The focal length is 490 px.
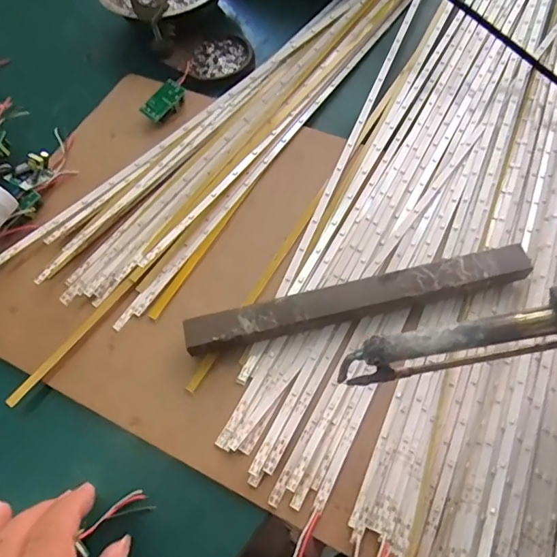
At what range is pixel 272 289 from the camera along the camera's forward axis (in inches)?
12.92

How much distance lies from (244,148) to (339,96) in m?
0.099

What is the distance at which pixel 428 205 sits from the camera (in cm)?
34.7

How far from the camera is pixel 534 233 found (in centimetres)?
33.3

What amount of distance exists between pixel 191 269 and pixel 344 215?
11.5 cm

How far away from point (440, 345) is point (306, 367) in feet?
0.324

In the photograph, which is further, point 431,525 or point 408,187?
point 408,187

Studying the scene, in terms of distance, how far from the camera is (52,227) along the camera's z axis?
0.355 meters

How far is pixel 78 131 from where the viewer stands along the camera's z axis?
0.405 meters

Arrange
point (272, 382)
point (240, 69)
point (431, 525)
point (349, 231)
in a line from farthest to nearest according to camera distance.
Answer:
point (240, 69) → point (349, 231) → point (272, 382) → point (431, 525)

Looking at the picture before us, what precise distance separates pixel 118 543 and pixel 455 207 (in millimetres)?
295

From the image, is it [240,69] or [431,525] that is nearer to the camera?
[431,525]

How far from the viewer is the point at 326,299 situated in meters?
0.300

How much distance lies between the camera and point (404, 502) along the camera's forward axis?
26.5 cm

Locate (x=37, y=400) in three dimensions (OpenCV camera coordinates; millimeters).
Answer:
(-153, 77, 307)

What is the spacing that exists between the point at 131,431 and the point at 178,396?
0.108ft

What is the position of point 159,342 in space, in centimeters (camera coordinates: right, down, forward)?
(-7.7, 4.1, 31.4)

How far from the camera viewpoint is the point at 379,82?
40.0 cm

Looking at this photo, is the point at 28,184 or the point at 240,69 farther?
the point at 240,69

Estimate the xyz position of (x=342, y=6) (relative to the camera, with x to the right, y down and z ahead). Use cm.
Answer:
(5.9, -25.0, 44.6)

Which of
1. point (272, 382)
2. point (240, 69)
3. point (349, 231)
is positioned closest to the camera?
point (272, 382)

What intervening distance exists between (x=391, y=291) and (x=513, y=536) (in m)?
0.145

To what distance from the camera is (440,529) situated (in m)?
0.258
